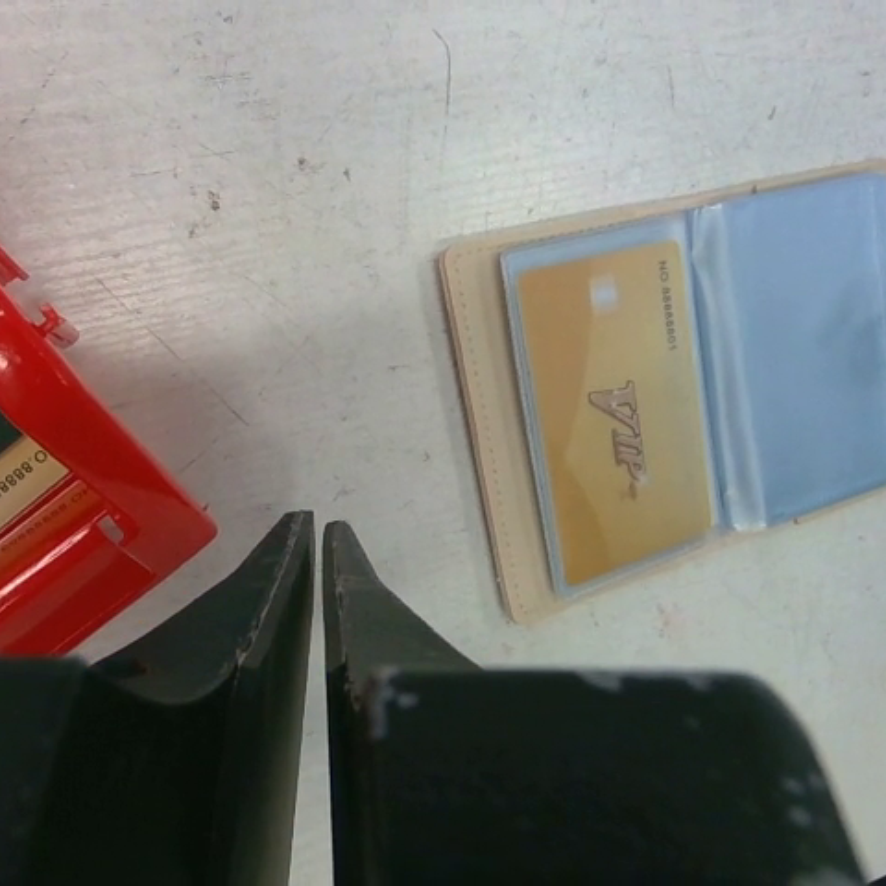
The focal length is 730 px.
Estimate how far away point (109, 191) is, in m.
0.165
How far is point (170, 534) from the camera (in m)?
0.137
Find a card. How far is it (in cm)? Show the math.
Location: (610, 340)
Edge pixels: (590, 257), (641, 561)
Apparent span = sqrt((641 - 590)^2 + (561 - 257)^2) = 308 px
Actual span ≈ 8.5 cm
Distance = focal length * actual span / apparent span = 730 * 8.5 / 308 = 20.1 cm
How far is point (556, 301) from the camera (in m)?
0.187
